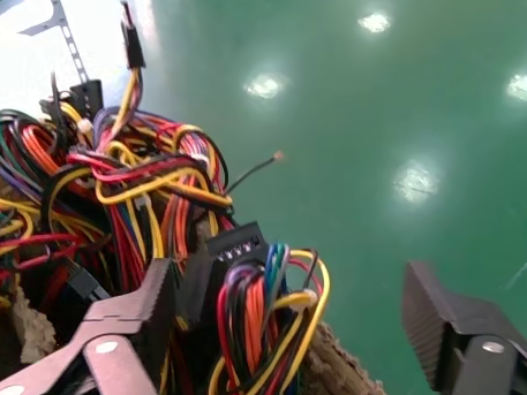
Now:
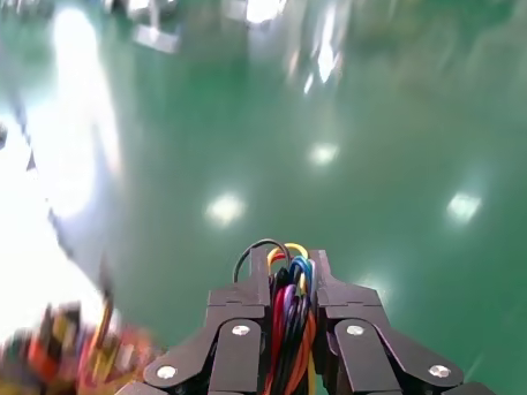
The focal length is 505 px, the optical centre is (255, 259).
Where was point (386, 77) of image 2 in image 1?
out of view
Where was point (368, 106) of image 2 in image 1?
out of view
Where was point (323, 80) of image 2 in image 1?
out of view
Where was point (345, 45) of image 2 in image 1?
out of view
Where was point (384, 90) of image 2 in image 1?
out of view
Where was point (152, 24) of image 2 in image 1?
out of view
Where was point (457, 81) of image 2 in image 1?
out of view
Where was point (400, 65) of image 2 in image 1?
out of view
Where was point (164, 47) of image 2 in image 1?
out of view
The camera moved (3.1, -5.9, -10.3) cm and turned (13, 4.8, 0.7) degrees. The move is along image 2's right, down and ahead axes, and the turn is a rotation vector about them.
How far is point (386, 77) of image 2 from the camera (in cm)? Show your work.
In image 1: out of view, so can't triangulate
Depth by eye ≈ 299.1 cm
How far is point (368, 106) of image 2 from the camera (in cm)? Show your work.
In image 1: out of view, so can't triangulate
Depth by eye ≈ 267.7 cm
